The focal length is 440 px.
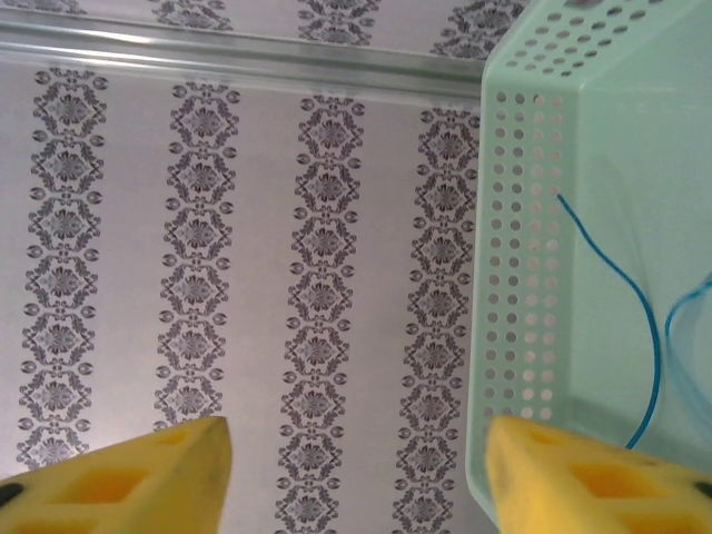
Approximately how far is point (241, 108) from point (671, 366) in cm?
43.7

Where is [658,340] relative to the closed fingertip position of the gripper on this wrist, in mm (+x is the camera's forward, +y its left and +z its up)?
(166, -180, -6)

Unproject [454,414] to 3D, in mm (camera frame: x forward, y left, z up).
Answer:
(501, -113, -164)

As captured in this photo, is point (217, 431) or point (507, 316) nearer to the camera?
point (217, 431)

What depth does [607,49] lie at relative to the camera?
298mm

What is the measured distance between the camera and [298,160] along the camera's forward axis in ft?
1.556

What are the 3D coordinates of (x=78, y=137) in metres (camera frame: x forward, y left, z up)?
(0.448, 0.287, 0.139)

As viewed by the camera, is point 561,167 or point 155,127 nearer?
point 561,167

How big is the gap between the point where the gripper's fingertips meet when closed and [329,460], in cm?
43.2

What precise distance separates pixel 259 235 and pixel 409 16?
25.6 centimetres

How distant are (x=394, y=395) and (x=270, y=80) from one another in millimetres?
368

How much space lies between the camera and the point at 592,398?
31.7 cm

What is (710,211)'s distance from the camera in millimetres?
231

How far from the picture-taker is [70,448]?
0.456m

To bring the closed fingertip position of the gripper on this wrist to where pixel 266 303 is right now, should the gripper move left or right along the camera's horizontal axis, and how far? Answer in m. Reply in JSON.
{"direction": "left", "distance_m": 0.098}

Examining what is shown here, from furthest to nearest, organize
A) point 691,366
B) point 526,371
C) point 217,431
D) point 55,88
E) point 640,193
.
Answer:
point 55,88, point 526,371, point 640,193, point 691,366, point 217,431

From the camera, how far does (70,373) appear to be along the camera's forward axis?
0.454m

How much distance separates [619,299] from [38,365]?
538mm

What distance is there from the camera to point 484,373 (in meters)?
0.341

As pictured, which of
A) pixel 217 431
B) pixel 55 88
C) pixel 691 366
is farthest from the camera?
pixel 55 88

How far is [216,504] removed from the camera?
0.284ft

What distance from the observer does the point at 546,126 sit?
350mm

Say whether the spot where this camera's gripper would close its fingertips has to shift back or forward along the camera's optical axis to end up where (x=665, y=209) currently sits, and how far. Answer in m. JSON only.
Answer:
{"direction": "forward", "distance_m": 0.167}

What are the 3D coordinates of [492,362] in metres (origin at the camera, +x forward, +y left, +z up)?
(0.342, -0.106, -0.071)

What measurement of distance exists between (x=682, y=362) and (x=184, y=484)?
27.3 centimetres

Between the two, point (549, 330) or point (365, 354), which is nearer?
point (549, 330)

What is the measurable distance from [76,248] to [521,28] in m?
0.455
